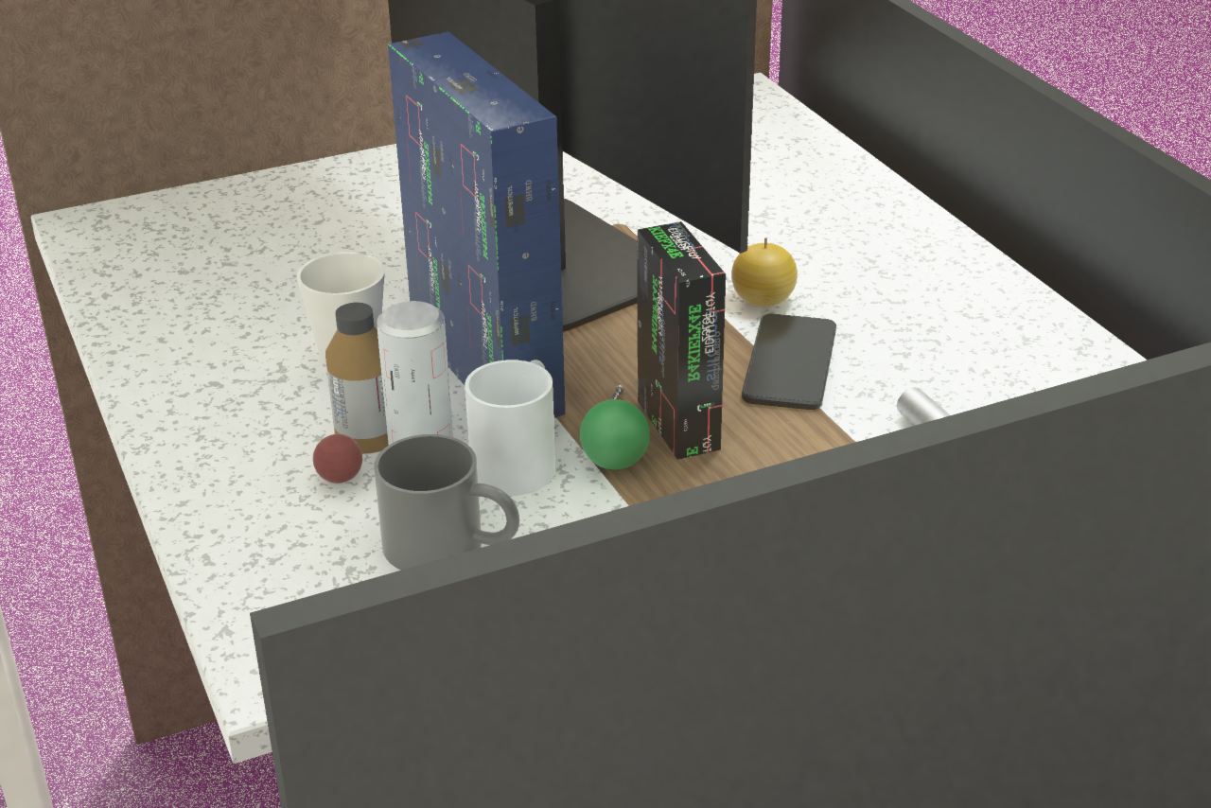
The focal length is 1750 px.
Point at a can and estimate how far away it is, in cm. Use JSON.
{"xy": [414, 370], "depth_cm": 136.8}
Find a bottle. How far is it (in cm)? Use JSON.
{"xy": [357, 378], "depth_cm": 140.6}
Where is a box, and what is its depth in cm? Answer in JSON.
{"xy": [680, 338], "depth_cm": 136.9}
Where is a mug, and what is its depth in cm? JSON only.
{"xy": [437, 512], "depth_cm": 128.3}
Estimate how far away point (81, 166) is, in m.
1.810
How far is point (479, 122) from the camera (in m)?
1.331
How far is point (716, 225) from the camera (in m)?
1.463
